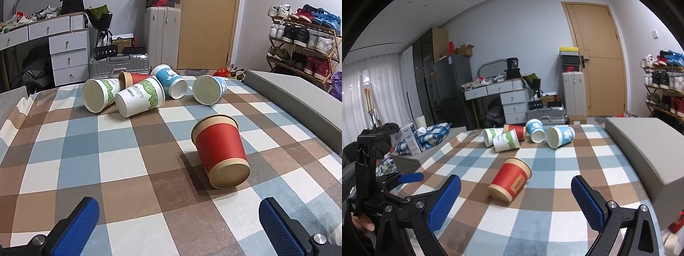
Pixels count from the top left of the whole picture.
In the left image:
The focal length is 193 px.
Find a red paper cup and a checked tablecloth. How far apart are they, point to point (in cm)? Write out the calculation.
Red paper cup: pixel (220, 151), depth ≈ 22.2 cm
Checked tablecloth: pixel (122, 170), depth ≈ 25.1 cm
Gap in the image plane ≈ 12.7 cm
Depth gap = 25.1 - 22.2 = 2.9 cm
Straight-line distance = √(gap in the image plane² + depth gap²) = √(12.7² + 2.9²) = 13.0 cm
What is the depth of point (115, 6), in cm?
151.5
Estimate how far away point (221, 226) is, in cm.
19.5
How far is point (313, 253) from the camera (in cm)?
5.7
